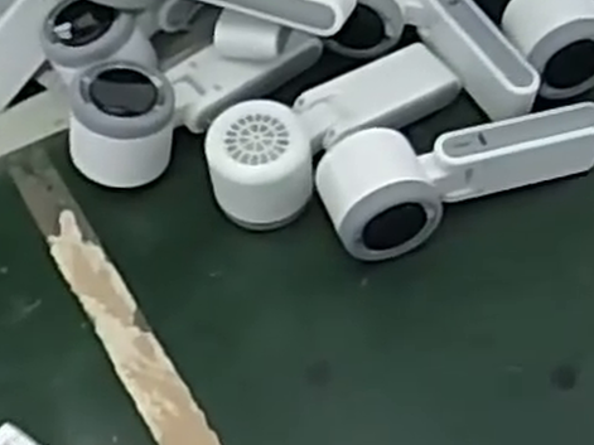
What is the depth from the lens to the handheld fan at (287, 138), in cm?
58.6
